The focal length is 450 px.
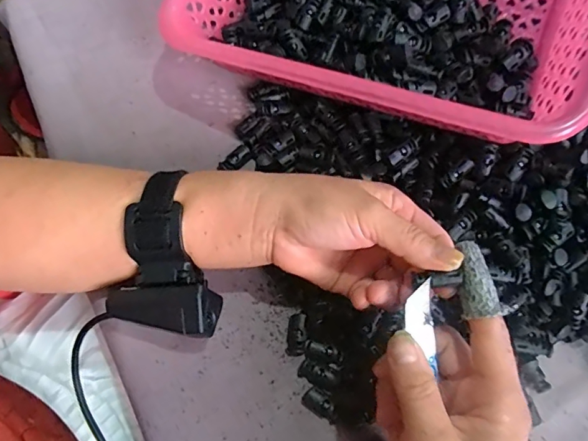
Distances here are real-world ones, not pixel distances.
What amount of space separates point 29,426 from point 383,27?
14.19 inches

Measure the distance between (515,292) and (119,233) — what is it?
27.0 centimetres

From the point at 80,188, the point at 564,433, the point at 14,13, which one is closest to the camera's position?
the point at 80,188

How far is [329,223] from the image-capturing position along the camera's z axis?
0.26m

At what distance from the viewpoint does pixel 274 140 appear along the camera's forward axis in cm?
36.2

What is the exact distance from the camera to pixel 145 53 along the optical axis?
0.41m

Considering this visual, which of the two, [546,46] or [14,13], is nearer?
[546,46]

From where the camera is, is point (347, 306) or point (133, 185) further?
point (347, 306)

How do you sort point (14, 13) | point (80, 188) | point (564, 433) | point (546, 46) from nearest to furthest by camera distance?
point (80, 188) → point (564, 433) → point (546, 46) → point (14, 13)

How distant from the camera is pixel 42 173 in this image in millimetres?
291

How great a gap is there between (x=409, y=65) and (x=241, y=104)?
150 mm

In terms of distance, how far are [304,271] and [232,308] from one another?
7.5 centimetres

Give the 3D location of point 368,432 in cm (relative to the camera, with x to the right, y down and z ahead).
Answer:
(5.0, 14.3, 30.4)

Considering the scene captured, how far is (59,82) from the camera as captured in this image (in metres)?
0.40

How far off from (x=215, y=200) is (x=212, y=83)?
16.7 centimetres

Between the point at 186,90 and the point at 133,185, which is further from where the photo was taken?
the point at 186,90

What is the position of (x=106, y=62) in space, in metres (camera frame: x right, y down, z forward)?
(-0.169, -0.143, 0.408)

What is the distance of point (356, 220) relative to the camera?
255 mm

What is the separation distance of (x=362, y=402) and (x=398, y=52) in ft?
0.80

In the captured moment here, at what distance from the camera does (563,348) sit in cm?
32.9

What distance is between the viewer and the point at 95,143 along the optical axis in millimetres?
374

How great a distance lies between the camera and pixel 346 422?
12.02 inches

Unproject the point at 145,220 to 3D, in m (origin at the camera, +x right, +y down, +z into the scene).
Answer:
(-0.091, 0.000, 0.277)
